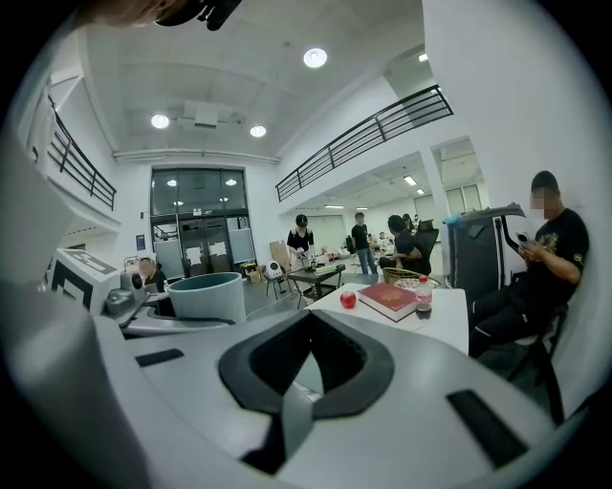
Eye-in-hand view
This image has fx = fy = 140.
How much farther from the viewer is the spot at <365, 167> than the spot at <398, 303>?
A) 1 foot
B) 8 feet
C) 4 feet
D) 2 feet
B) 8 feet
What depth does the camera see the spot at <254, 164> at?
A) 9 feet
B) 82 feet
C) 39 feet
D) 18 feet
D) 18 feet
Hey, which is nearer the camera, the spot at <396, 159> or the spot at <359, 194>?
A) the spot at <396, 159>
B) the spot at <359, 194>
A) the spot at <396, 159>
